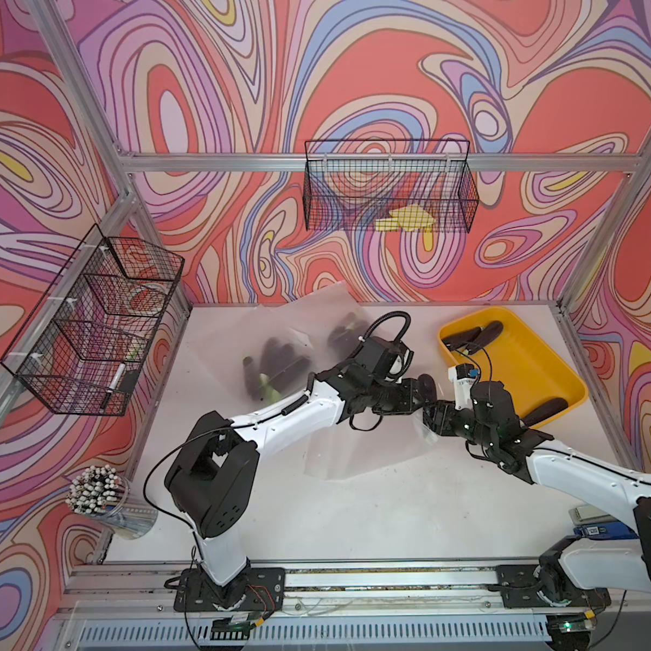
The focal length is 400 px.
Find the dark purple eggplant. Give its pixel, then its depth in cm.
(251, 381), 101.9 cm
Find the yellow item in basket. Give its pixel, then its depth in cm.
(408, 218), 92.7 cm
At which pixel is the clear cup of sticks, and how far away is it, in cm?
(102, 493), 69.3 cm
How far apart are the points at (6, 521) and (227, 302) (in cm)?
75.9
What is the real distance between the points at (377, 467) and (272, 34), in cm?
90.5
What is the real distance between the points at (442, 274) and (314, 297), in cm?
39.2
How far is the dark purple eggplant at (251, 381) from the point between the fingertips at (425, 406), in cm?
45.3
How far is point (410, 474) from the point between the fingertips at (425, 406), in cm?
17.4
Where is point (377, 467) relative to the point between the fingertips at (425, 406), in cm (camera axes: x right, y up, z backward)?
-9.8, -15.0, -6.2
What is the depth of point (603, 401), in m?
1.064
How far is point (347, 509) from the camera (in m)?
0.850
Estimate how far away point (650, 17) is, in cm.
73.0
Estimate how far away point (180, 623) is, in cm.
71.6
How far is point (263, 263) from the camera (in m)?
1.157
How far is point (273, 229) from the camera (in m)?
1.069
